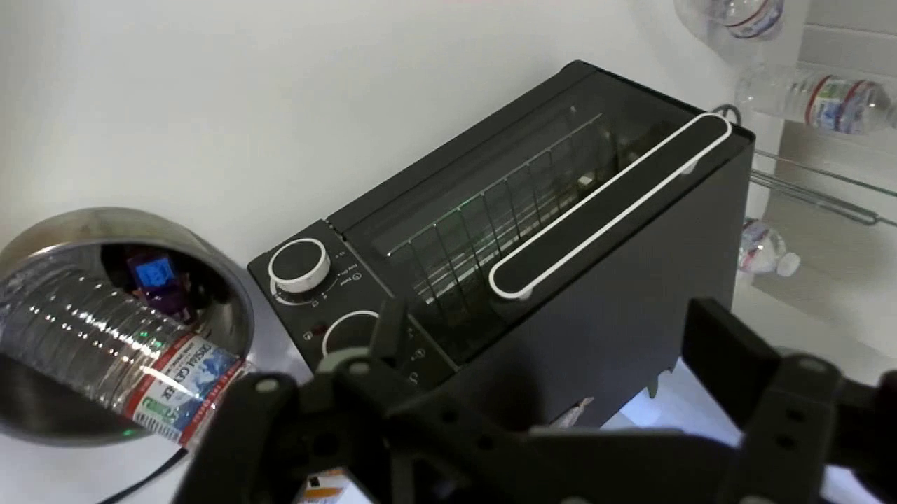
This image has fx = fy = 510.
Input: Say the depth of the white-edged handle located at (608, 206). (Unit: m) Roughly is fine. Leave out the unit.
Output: 0.34
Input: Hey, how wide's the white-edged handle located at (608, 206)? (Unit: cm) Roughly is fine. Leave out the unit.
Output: 3
